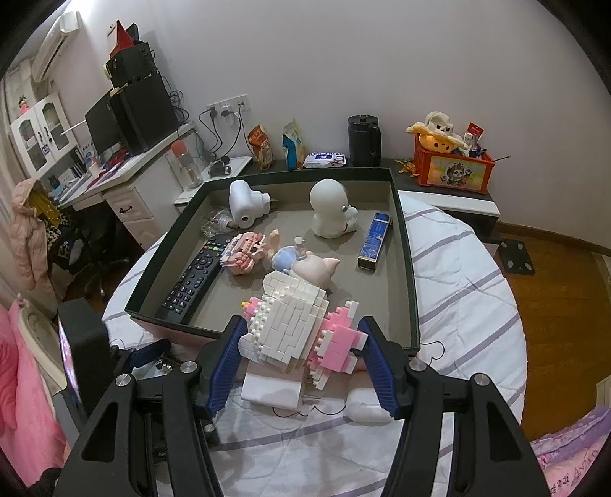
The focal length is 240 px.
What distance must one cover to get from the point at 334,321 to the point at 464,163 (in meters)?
0.938

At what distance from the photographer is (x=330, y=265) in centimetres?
21.6

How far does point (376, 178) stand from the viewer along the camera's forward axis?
0.933 ft

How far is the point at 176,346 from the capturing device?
22.4cm

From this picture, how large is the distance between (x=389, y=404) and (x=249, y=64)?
1.207 meters

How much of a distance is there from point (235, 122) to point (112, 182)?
2.193 ft

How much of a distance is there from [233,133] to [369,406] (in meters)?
1.272

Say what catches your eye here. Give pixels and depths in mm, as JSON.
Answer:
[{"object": "desk", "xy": [126, 168], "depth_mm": 771}, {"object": "blue tube", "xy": [376, 243], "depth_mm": 246}, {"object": "headboard shelf", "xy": [463, 202], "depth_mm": 730}]

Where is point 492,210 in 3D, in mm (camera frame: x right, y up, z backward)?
(748, 205, -680)

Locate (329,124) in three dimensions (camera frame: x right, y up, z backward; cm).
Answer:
(13.4, 63.6, -95.3)

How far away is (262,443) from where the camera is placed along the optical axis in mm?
153

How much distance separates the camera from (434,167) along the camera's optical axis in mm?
750

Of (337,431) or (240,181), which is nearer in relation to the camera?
(337,431)

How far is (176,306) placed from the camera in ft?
0.778

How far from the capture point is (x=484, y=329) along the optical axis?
6.78 inches

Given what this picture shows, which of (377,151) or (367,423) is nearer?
(367,423)

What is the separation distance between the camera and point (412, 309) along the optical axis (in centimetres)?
15.6

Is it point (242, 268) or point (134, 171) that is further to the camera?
point (134, 171)
